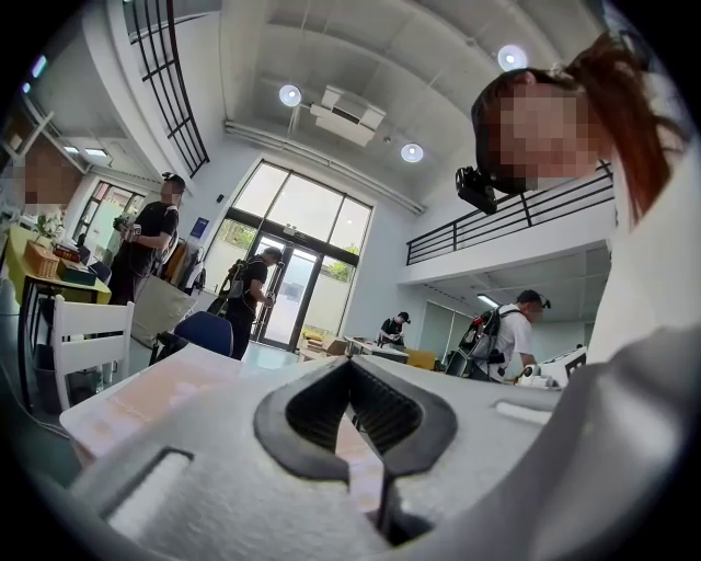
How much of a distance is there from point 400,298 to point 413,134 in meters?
4.437

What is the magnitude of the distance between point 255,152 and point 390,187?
12.472 feet

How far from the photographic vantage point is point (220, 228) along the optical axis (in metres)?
3.219

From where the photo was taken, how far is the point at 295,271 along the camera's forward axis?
3818 mm

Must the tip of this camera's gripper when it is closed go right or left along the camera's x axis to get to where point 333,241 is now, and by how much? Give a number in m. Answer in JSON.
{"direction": "left", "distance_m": 0.422}

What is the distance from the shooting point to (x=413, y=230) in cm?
484.6

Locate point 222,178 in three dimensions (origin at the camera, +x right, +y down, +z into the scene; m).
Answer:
(-3.041, -2.364, 3.062)

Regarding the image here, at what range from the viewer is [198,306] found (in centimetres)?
243.8

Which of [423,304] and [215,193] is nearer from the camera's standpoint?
[215,193]

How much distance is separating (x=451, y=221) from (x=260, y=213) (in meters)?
4.626

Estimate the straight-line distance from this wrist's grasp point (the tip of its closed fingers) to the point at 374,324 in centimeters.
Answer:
410.7

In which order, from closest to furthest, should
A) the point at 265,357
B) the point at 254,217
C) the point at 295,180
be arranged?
the point at 265,357, the point at 254,217, the point at 295,180

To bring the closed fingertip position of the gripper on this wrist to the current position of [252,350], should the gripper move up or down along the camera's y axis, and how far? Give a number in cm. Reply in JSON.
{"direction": "down", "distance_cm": 143.0}

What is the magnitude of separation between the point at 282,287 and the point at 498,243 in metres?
4.322

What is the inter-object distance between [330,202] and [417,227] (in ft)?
8.830

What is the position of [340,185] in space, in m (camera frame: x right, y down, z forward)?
(-0.259, -2.536, 4.298)

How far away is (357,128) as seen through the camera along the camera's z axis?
3081 mm

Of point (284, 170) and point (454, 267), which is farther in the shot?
point (284, 170)

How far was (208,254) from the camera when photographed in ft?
9.993

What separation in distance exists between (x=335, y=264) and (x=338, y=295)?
2.583 feet

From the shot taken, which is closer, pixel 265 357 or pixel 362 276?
pixel 265 357

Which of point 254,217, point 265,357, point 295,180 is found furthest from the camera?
point 295,180

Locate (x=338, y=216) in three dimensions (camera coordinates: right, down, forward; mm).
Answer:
(-286, -1653, 4417)

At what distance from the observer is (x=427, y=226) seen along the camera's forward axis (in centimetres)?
428.6

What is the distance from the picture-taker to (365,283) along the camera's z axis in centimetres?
408.3

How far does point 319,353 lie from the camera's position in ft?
9.085

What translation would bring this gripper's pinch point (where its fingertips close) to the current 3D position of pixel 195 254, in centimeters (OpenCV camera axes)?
(-296.1, -46.4, 238.2)
